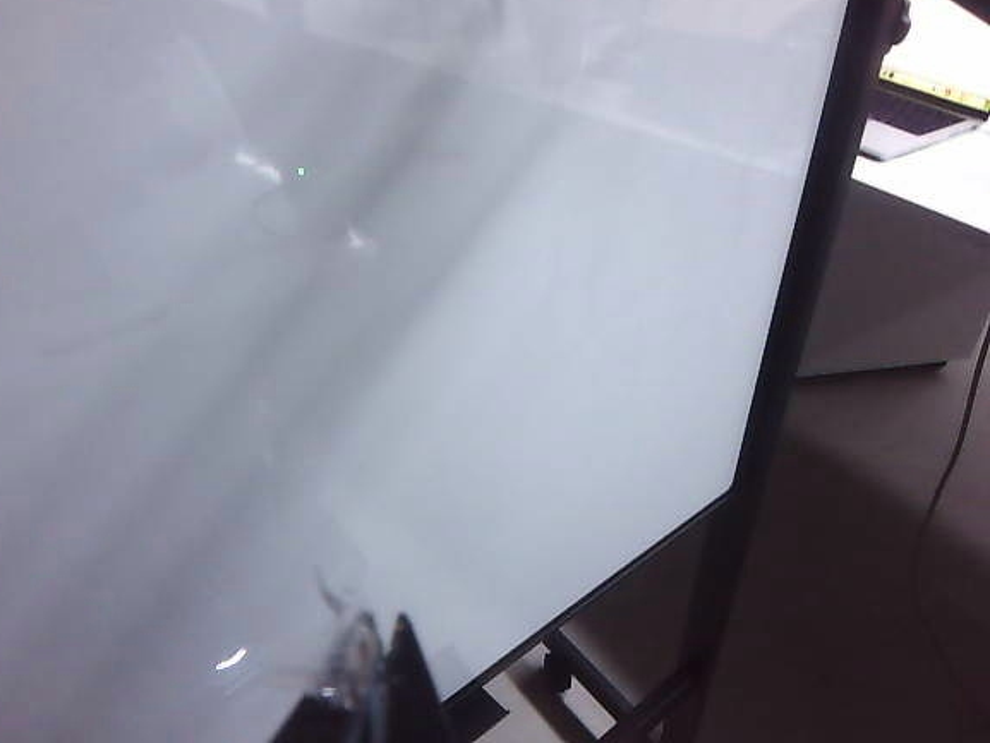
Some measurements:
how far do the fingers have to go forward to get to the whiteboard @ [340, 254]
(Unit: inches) 9.7 inches
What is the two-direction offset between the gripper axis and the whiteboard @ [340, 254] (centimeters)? 4.3 centimeters to the left; 5.4 centimeters down
